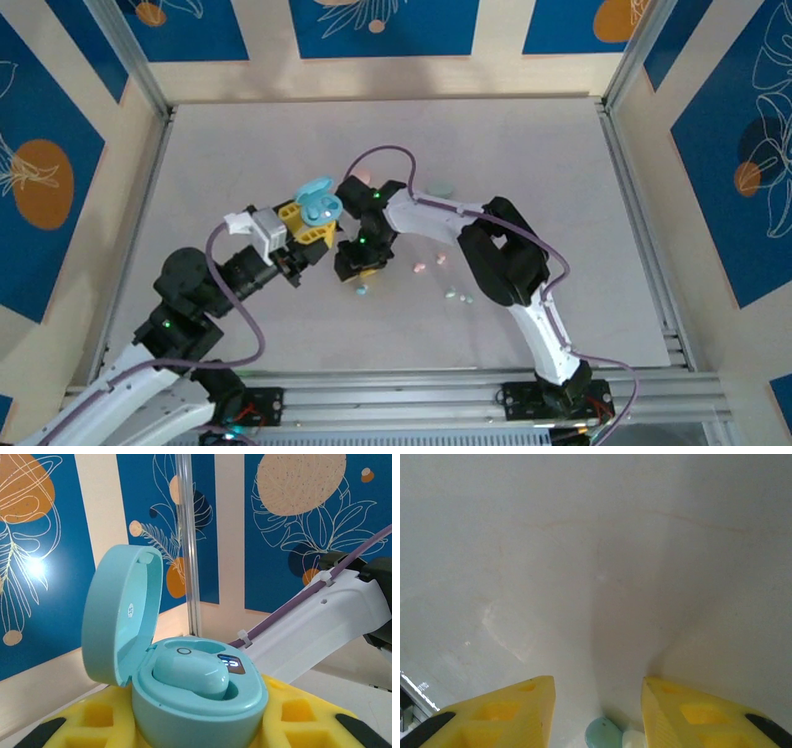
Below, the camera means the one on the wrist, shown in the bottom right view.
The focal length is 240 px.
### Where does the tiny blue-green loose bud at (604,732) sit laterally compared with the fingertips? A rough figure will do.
Right: 3 mm.

